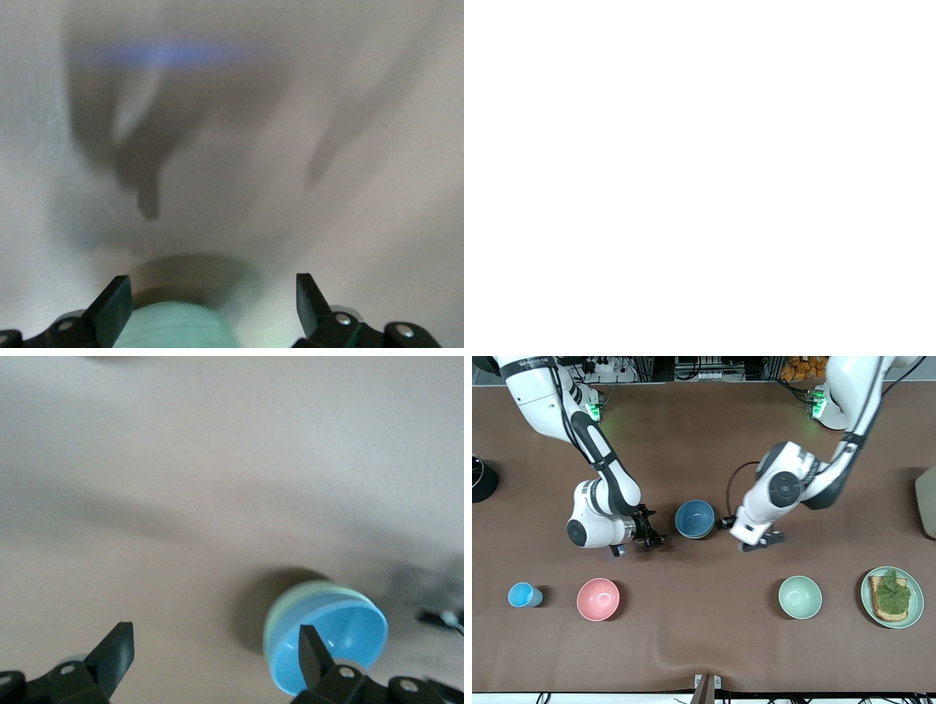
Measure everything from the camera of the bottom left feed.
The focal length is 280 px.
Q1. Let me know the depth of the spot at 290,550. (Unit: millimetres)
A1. about 324 mm

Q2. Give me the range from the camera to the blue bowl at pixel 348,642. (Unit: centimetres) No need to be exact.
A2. about 32 cm

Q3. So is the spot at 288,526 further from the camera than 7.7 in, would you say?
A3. yes

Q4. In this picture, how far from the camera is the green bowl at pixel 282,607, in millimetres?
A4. about 295 mm

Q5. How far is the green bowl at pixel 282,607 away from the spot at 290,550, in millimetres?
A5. about 66 mm

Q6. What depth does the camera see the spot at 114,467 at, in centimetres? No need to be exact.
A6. about 27 cm

